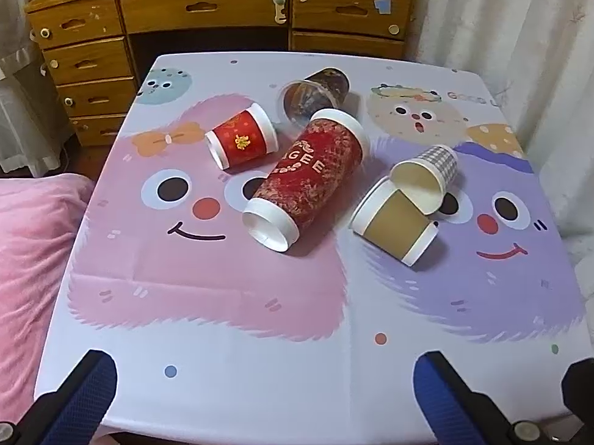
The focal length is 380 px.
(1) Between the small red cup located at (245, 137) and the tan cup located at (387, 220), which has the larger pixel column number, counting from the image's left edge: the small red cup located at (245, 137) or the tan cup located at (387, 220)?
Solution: the tan cup
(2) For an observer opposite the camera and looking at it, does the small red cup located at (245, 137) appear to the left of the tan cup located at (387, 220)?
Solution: no
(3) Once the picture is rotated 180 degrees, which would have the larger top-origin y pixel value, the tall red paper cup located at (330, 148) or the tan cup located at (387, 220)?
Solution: the tall red paper cup
